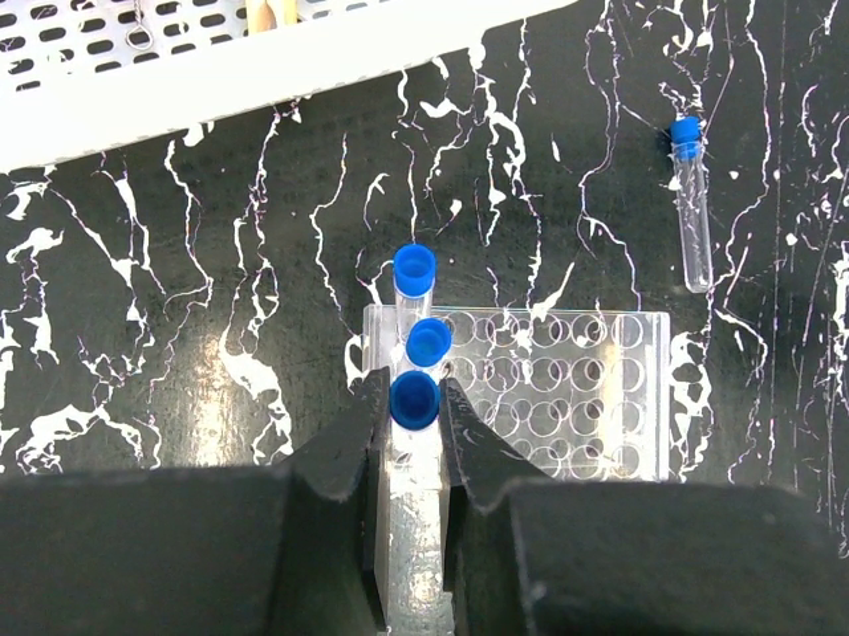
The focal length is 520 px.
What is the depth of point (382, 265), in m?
0.24
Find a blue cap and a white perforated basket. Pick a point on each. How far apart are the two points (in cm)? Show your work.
Blue cap: pixel (414, 394), depth ≈ 13.4 cm
White perforated basket: pixel (81, 93), depth ≈ 12.2 cm
Gap in the image plane ≈ 10.8 cm
Depth gap = 13.4 - 12.2 = 1.2 cm
Total distance = √(gap in the image plane² + depth gap²) = √(10.8² + 1.2²) = 10.9 cm
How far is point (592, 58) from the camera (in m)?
0.26
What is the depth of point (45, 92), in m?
0.12
